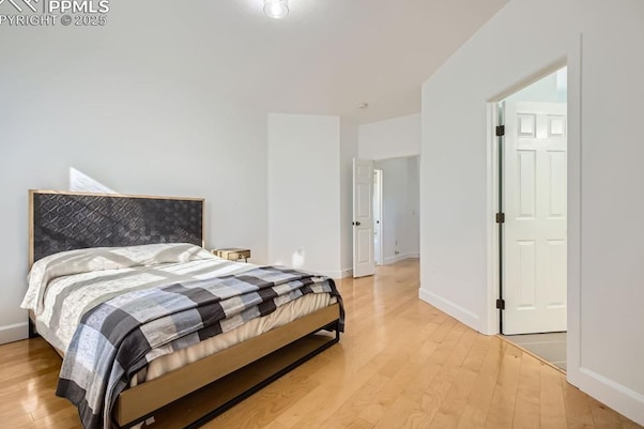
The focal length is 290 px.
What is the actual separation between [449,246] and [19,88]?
13.6ft

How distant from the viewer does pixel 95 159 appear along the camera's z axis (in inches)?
111

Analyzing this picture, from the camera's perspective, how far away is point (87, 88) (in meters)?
2.75

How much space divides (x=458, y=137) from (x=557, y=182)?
3.00ft

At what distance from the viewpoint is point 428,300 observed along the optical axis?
3403mm

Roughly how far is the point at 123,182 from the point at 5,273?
118 cm

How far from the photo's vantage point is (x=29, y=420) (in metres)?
1.45

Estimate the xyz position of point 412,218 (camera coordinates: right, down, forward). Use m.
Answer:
(2.25, 0.11, 7.24)

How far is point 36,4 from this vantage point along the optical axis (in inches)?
88.4

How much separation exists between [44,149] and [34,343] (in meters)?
1.66

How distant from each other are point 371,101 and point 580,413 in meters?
3.74

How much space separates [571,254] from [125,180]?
151 inches

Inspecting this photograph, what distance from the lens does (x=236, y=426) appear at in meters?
1.42

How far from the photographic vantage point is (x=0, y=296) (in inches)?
92.0

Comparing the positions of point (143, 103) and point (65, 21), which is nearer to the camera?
point (65, 21)

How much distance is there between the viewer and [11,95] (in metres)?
2.37

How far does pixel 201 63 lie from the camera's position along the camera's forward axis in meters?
3.04

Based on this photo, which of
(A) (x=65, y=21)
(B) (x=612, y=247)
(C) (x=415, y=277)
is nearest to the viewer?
(B) (x=612, y=247)

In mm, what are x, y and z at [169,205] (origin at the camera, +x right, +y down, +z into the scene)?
(-1747, -97, 3276)

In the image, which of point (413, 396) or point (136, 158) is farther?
point (136, 158)

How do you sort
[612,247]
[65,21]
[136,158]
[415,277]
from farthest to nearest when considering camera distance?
1. [415,277]
2. [136,158]
3. [65,21]
4. [612,247]

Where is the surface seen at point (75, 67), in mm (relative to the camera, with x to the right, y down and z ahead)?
(-2307, -1369, 2671)
